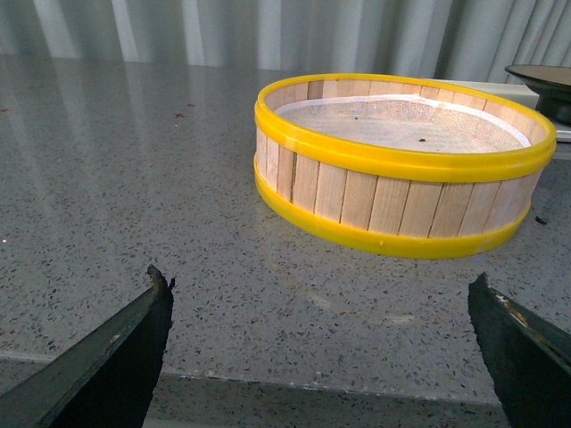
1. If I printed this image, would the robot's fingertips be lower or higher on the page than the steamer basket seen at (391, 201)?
lower
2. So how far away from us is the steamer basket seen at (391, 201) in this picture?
~7.9 inches
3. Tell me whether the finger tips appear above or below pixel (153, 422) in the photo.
above
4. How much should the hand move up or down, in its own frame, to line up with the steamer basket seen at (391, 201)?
0.9 inches down
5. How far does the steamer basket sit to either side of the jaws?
2.0 inches right
